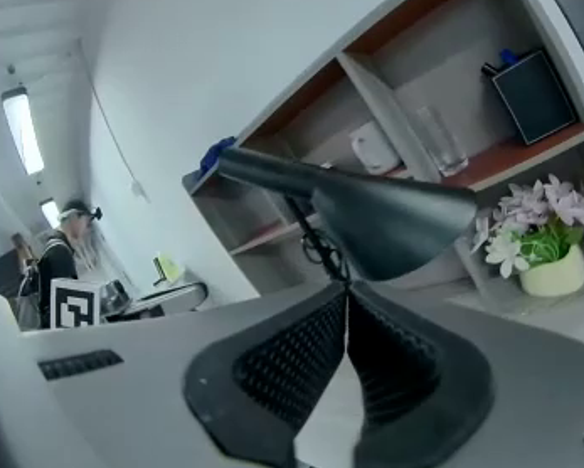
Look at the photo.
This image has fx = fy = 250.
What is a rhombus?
A rhombus is a four-sided flat shape whose sides are all the same length.
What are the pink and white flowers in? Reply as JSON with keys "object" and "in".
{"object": "pink and white flowers", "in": "cream-coloured pot"}
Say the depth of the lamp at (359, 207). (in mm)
240
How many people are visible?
Just one
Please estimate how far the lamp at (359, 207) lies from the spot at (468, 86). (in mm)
318
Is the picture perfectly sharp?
No, it's somewhat soft and hazy
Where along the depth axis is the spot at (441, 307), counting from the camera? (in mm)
81
